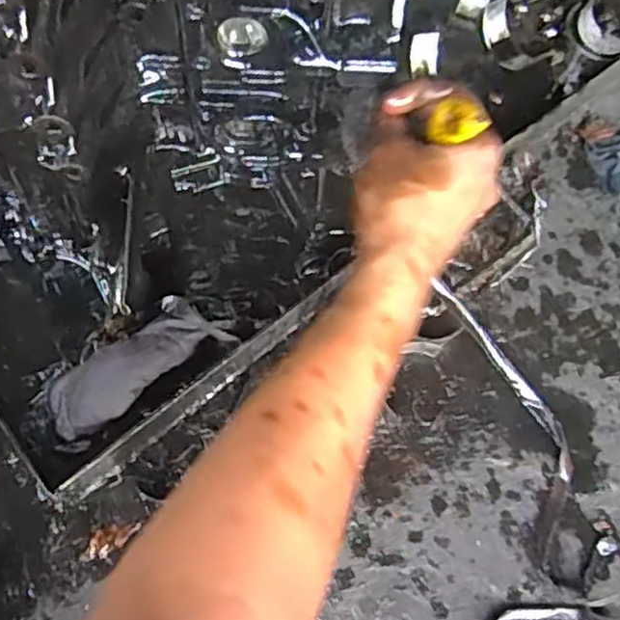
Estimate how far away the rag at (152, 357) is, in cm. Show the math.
Opposite edges: (56, 434), (233, 321)
True size ≈ 15.8 cm
Apparent size = √((233 - 56)² + (434 - 321)²) = 210 px
Focal length ≈ 710 px
Distance from the camera = focal length × true size / apparent size = 710 × 15.8 / 210 = 53.4 cm
